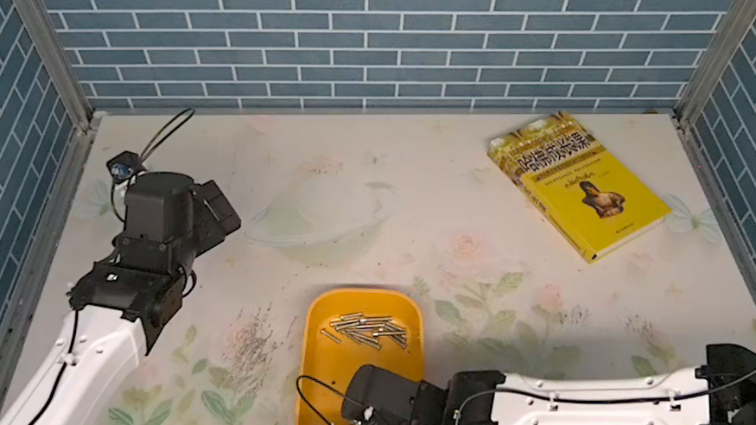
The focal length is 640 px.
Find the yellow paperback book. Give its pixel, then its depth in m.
(601, 207), 1.054 m
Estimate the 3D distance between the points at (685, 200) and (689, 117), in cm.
22.8
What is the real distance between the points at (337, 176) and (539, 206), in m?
0.355
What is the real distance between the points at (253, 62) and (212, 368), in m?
0.553
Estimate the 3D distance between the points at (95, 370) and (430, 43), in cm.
82.7
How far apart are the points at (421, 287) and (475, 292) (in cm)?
8.6
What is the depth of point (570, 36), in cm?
113.6
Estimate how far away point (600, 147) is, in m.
1.141
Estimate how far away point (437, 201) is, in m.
1.100
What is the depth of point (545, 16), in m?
1.104
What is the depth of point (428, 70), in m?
1.193
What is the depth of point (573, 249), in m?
1.039
